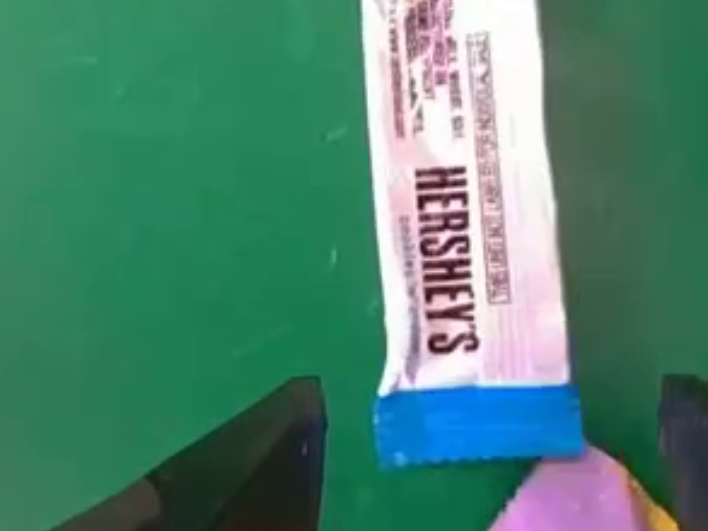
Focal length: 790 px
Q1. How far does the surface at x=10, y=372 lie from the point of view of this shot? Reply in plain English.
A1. Estimated at 0.149 metres.

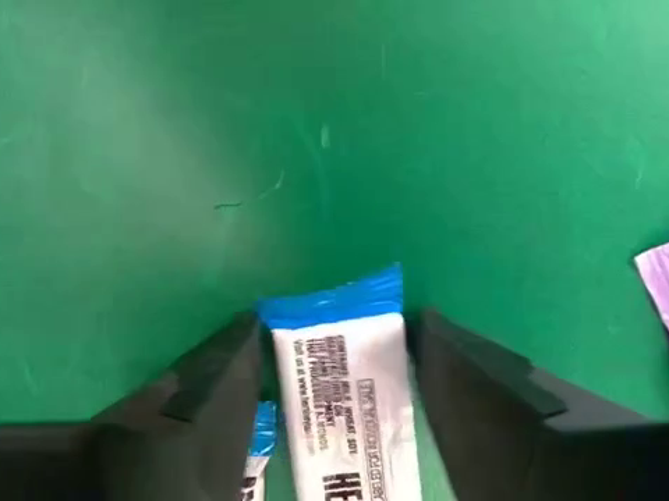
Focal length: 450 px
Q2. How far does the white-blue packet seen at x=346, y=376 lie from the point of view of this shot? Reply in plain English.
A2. Estimated at 0.103 metres.

